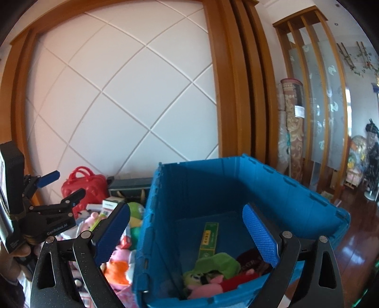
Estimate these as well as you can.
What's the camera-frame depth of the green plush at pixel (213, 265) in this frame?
About 37.0 cm.
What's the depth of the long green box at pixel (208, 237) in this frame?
About 49.9 cm.
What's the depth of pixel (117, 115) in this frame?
About 80.6 cm.
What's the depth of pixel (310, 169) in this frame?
About 109.4 cm.
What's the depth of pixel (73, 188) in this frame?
About 60.5 cm.
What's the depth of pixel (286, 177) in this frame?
About 36.4 cm.
